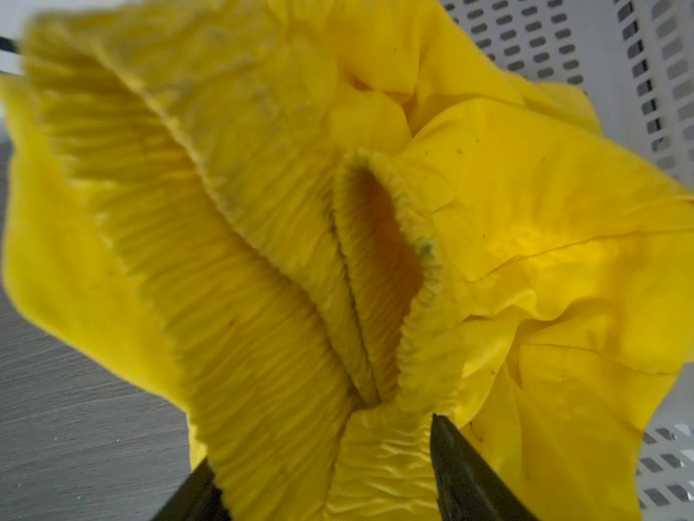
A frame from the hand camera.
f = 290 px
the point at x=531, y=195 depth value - 5.8 inches
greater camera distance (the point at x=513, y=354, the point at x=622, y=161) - the point at x=513, y=354
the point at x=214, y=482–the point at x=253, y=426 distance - 0.5 inches
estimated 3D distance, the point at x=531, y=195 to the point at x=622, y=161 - 1.6 inches
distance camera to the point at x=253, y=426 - 2.7 inches
